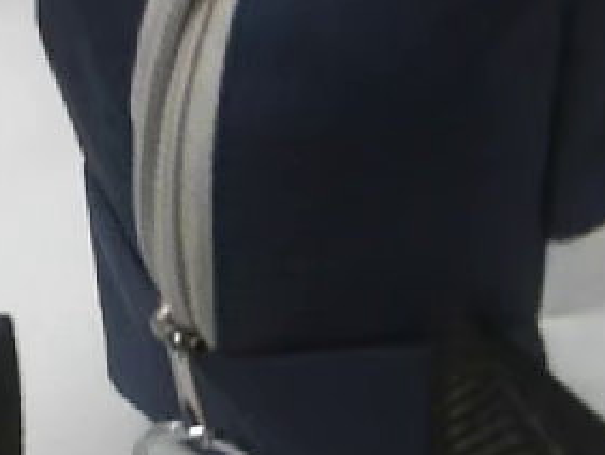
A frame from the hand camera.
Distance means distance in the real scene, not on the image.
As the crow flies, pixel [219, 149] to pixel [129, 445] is 15.0 centimetres.
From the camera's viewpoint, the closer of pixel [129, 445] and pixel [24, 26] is pixel [129, 445].
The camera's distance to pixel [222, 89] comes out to 14.0 centimetres.
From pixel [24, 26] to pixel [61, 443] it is 23.1 centimetres.
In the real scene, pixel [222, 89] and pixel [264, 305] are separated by 3.7 centimetres, point to point.
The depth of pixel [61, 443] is 27.6 centimetres.
